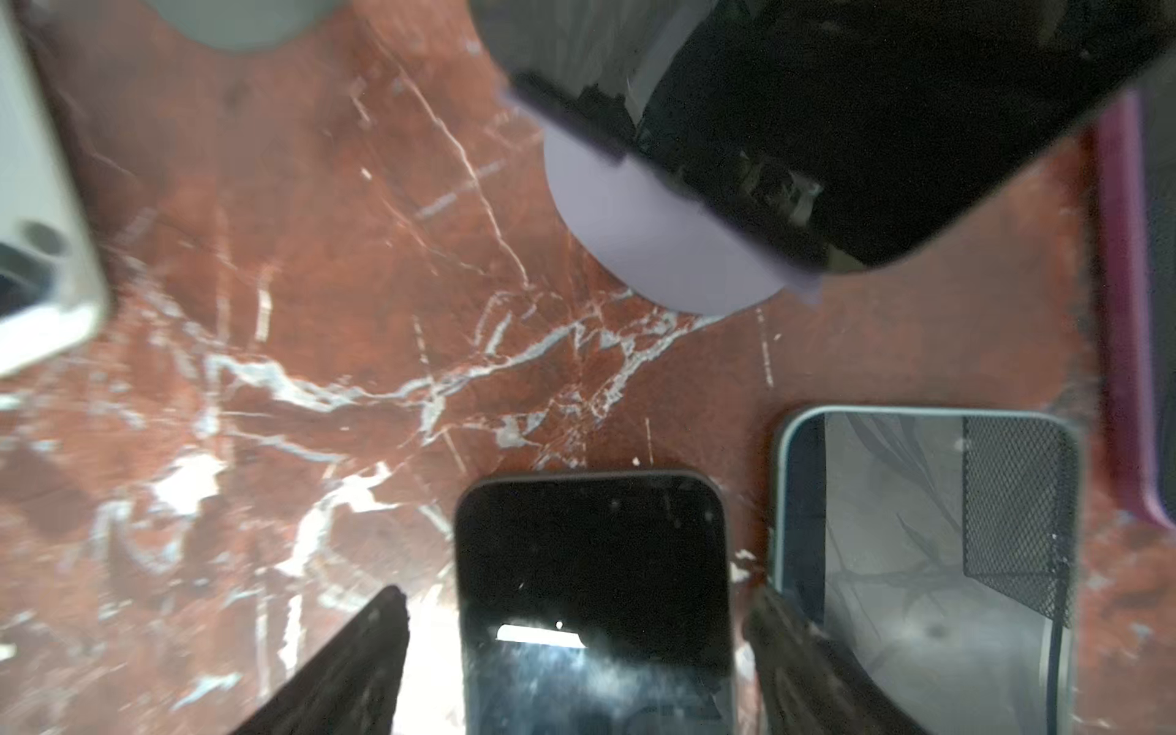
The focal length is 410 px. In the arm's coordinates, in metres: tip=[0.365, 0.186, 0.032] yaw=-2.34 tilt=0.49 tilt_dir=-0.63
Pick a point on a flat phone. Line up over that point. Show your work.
Flat phone: pixel (591, 541)
Where the gripper would land: (581, 579)
Offset right in the image ≈ 0.003 m
Offset up in the image ≈ 0.010 m
Image right, in the arm's axes = (cos(yaw), sin(yaw)) = (cos(-2.34), sin(-2.34)) = (-0.696, -0.718)
Image up, in the arm's axes = (-sin(yaw), cos(yaw)) = (0.718, -0.696)
Move = offset right × image right + offset up × image up = 0.003 × (-0.696, -0.718) + 0.010 × (0.718, -0.696) = (0.005, -0.009) m
Target = tip + move = (0.365, 0.186) + (0.005, -0.009) = (0.370, 0.177) m
Distance to move = √(0.005² + (-0.009)²) = 0.010 m
Lined up already (within 0.02 m)? 0.010 < 0.02, so yes
